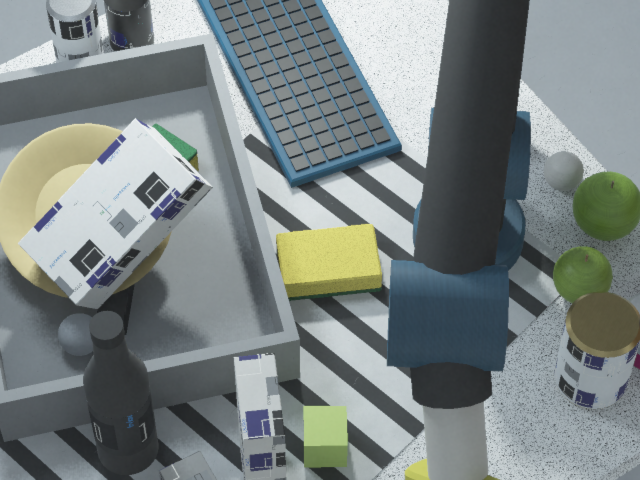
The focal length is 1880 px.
Q: Looking at this photo, what's the depth of the box at (260, 418)? [feet]
A: 5 ft.
Q: Please tell me the depth of the can at (597, 350) as seen from the camera. [feet]
A: 6 ft.
Q: please estimate depth for the sponge at (329, 262)
[feet]
A: 6 ft.
Q: Can you estimate how far the sponge at (329, 262) is from the box at (260, 418)? [feet]
A: 1 ft.
Q: In this picture, how far from the camera is the bottle at (119, 399)? [feet]
A: 6 ft.
Q: What's the z-distance of point (434, 164) from the camera? [feet]
A: 5 ft.
Q: Find the distance between point (292, 350) and the camera. [feet]
A: 6 ft.
Q: Could you estimate how far point (45, 336) is from the camera? [feet]
A: 6 ft.
